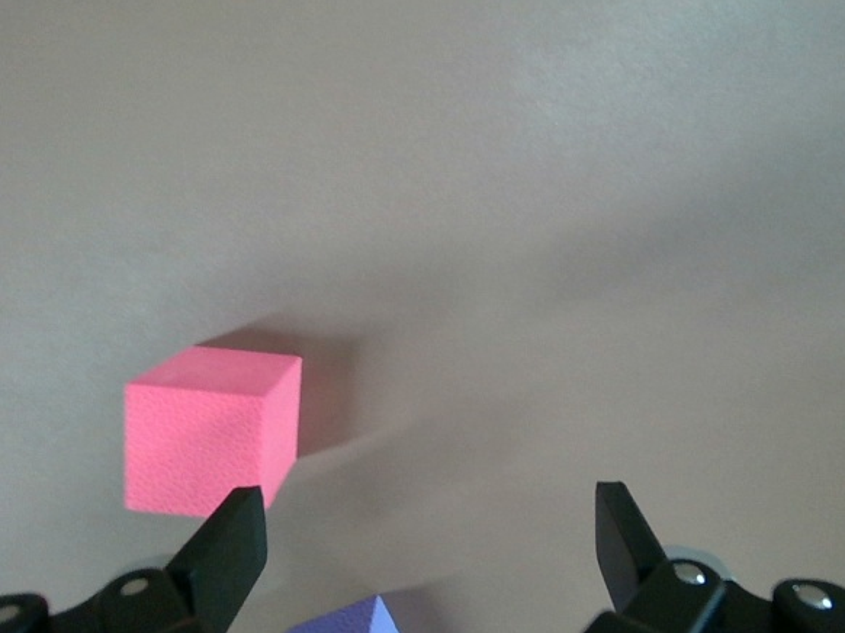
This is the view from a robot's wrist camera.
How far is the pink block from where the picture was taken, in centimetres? about 24.2 centimeters
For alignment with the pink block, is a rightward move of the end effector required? no
